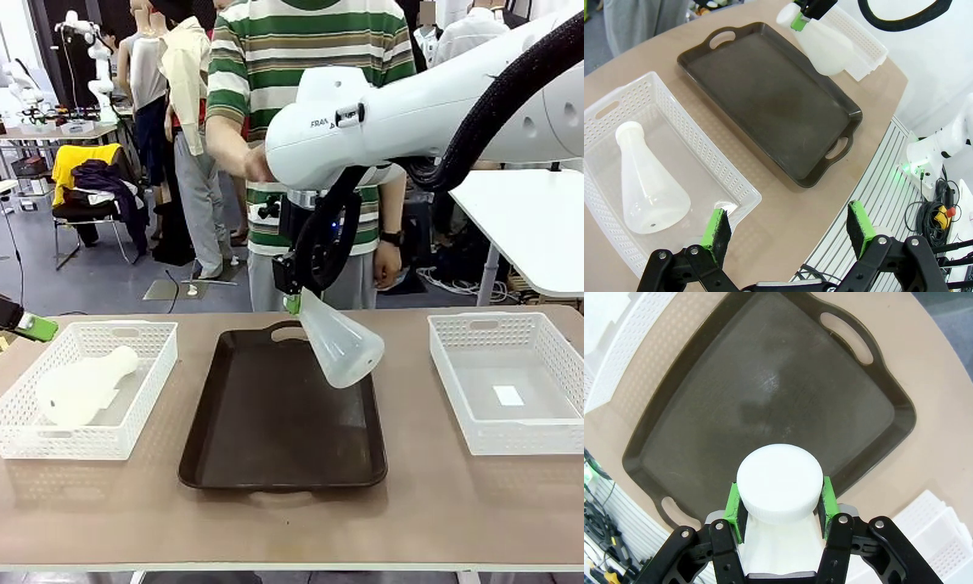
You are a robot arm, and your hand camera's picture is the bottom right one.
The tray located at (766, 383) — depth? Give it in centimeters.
~27.5 cm
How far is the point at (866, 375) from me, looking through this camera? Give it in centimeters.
~26.1 cm
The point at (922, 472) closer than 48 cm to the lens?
yes
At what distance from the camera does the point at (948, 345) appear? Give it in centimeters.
~23.2 cm
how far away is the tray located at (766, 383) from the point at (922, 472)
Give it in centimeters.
~27.6 cm
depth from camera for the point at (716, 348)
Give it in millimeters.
~264 mm
